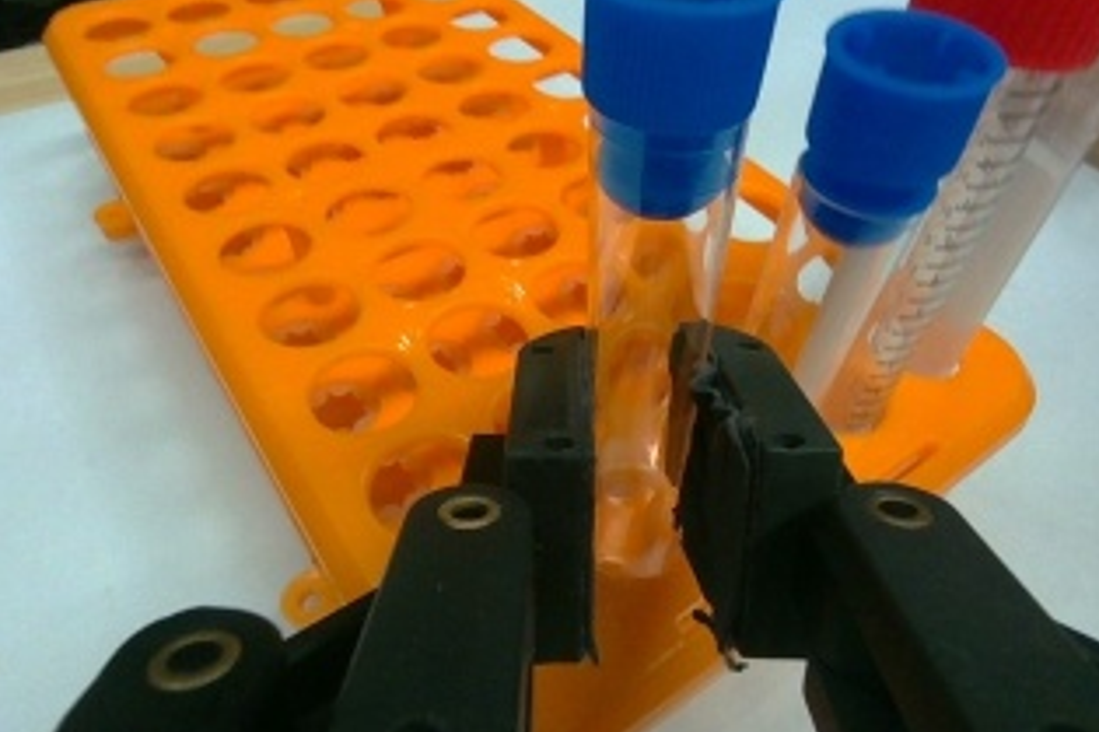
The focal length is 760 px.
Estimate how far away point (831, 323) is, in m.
0.084
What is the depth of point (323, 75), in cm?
19.8
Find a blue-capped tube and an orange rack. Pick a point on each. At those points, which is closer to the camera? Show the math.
Blue-capped tube: pixel (915, 64), depth ≈ 6.4 cm
Orange rack: pixel (327, 96), depth ≈ 19.1 cm
Depths: 6.4 < 19.1
Answer: blue-capped tube
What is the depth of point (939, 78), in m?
0.067
